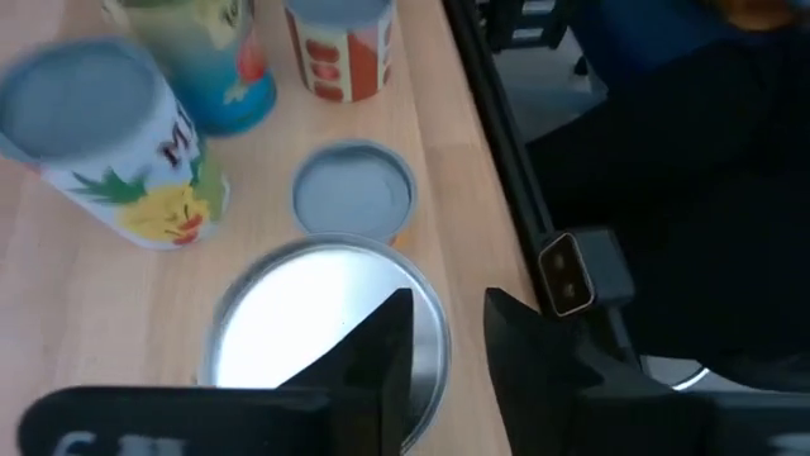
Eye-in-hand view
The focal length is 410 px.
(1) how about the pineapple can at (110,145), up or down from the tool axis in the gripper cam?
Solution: Up, in the camera frame.
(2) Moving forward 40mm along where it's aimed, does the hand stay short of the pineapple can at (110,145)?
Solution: yes
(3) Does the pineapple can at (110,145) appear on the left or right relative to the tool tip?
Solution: Left, that's it.
